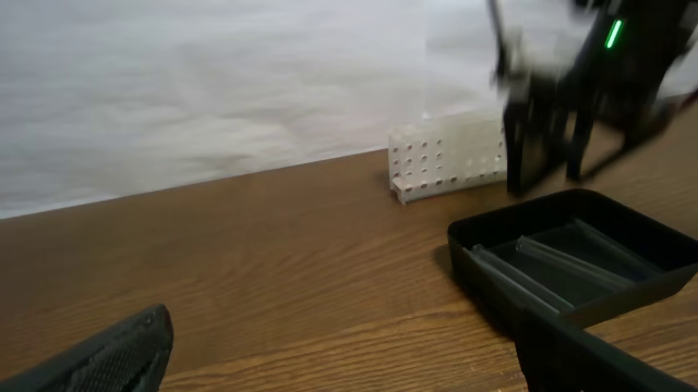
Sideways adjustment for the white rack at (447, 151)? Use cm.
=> right 11.7
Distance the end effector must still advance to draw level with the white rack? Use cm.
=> 38.7
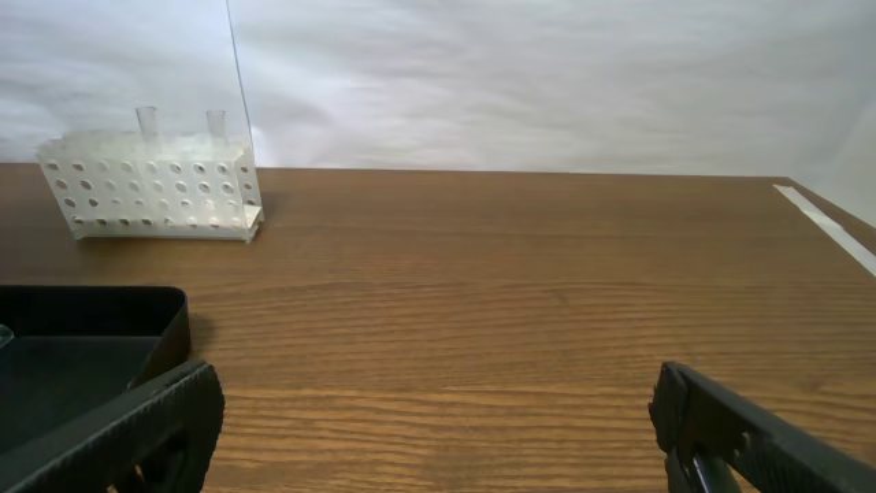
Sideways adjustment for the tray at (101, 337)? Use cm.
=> left 25.6
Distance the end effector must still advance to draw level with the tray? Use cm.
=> 18.7
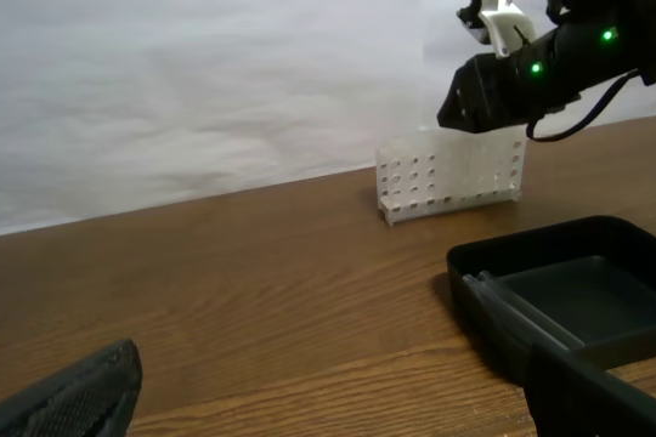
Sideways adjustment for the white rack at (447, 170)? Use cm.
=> right 11.7
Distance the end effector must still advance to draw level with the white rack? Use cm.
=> 38.7
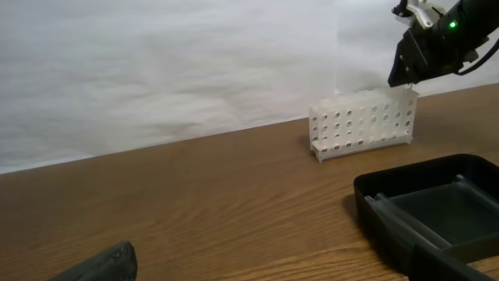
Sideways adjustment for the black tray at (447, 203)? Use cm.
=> right 21.4
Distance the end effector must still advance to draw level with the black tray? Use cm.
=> 23.7
